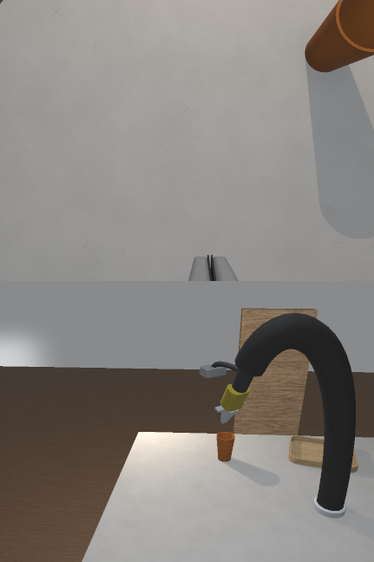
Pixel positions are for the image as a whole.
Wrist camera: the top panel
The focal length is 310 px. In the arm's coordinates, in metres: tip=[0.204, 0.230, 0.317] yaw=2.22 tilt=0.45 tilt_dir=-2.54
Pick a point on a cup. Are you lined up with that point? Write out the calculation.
Cup: pixel (360, 29)
Spot straight below the gripper: (186, 198)
Gap right in the picture ≈ 0.200 m
Gap up in the picture ≈ 0.194 m
Picture right, in the arm's axes = (cos(yaw), sin(yaw)) = (cos(2.22), sin(2.22)) = (-0.605, 0.797)
Picture up, in the arm's axes = (-sin(yaw), cos(yaw)) = (-0.797, -0.605)
Move = gap right × picture right + gap up × picture up = 0.200 × (-0.605, 0.797) + 0.194 × (-0.797, -0.605) = (-0.276, 0.042) m
Goal = tip + move = (0.204, 0.230) + (-0.276, 0.042) = (-0.072, 0.272) m
Distance to move = √((-0.276)² + 0.042²) = 0.279 m
Lined up (within 0.02 m)? 0.279 ≥ 0.02, so no
